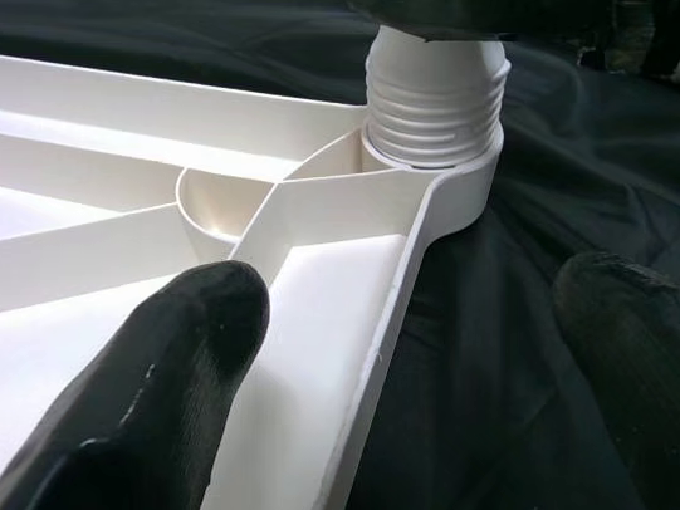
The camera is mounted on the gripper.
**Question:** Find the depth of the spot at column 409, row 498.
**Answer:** around 5.5 inches

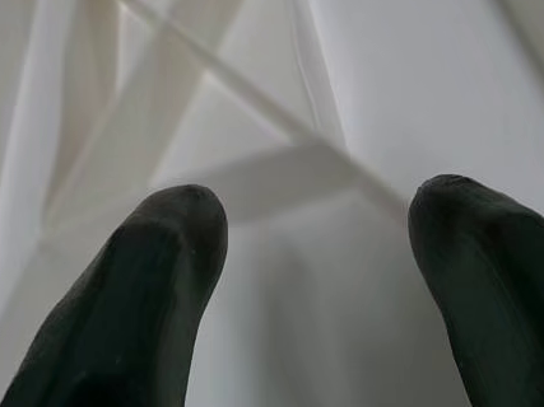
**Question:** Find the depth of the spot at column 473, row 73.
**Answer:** around 5.7 inches

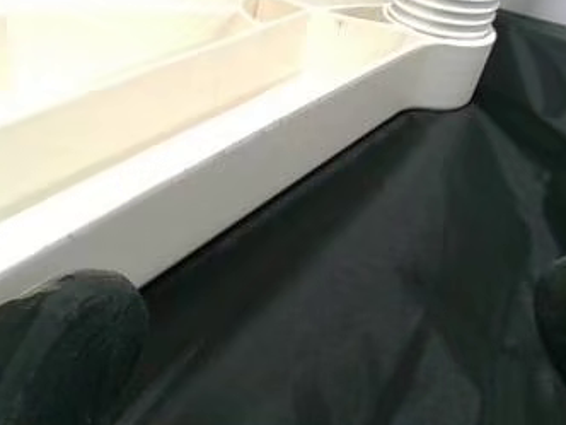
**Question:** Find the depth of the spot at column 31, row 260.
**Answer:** around 5.6 inches

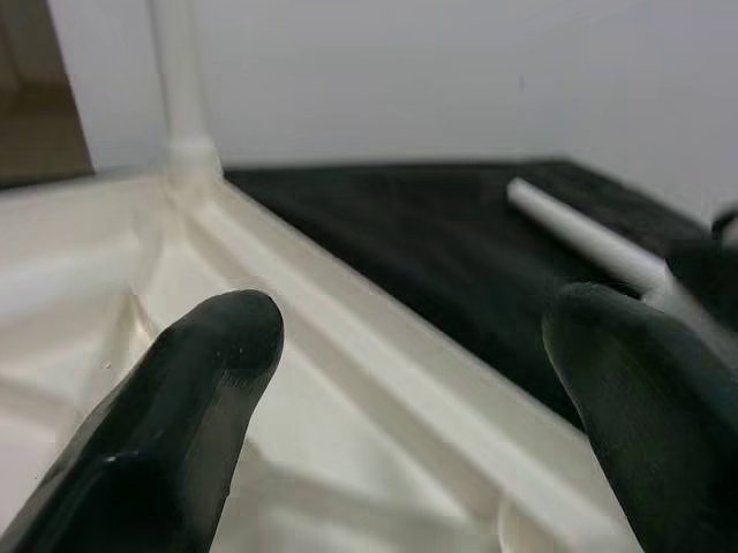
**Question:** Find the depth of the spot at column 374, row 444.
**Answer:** around 9.0 inches

